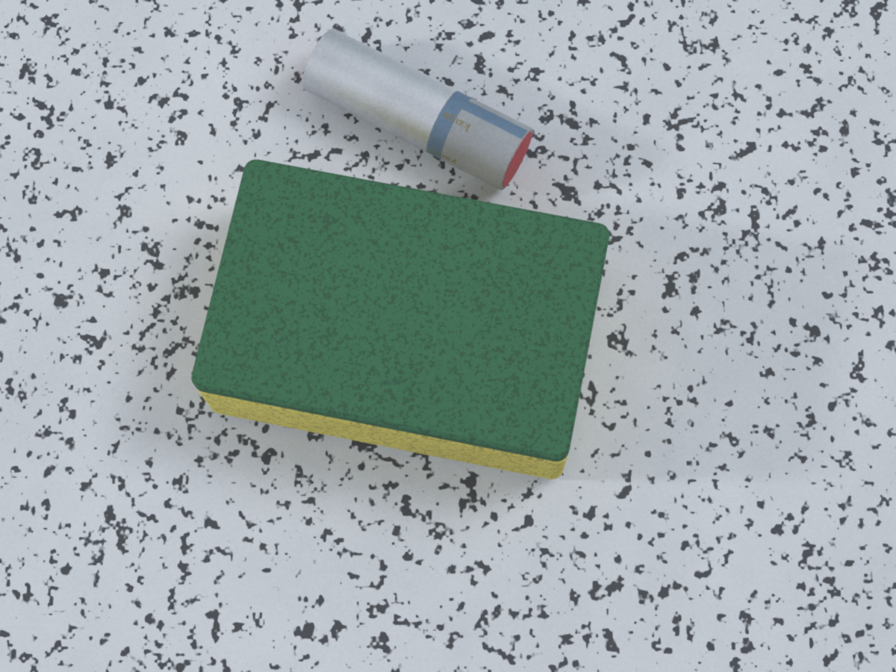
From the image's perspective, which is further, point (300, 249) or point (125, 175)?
point (125, 175)

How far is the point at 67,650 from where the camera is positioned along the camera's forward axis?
0.454 metres

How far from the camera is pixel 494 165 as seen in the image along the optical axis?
0.473 meters

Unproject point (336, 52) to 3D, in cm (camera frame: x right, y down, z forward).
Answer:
(-3.4, -8.6, 48.0)

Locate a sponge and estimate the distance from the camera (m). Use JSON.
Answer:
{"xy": [402, 318], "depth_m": 0.443}

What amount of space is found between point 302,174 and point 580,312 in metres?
0.089

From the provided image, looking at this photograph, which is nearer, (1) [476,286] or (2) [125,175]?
(1) [476,286]

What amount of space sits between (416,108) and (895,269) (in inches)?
6.04

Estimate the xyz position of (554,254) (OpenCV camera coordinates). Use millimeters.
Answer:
(30, -23, 448)

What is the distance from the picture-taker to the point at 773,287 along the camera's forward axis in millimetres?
480

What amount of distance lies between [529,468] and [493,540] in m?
0.025

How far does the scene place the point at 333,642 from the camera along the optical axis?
454mm

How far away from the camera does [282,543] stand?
0.462 metres

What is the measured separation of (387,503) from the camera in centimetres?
46.4

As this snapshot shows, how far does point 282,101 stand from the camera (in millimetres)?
499

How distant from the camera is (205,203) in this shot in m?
0.490

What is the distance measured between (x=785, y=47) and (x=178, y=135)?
194mm
